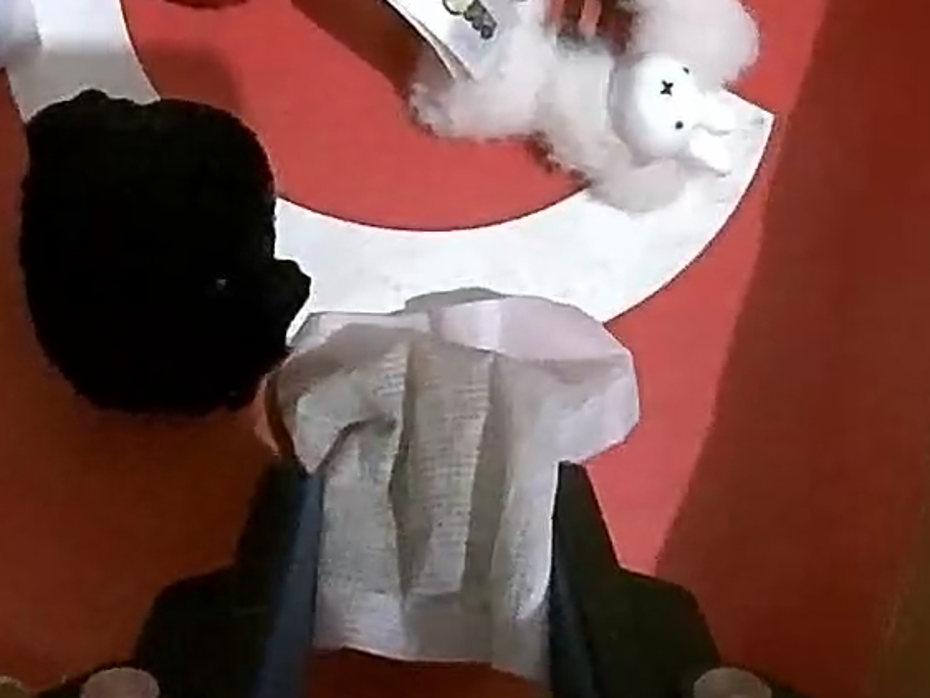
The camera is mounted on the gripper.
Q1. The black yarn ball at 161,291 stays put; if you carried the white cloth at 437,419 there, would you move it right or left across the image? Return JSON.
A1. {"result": "left"}

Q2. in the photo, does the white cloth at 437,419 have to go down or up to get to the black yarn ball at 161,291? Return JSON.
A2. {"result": "up"}

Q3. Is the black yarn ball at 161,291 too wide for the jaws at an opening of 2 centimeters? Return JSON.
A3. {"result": true}

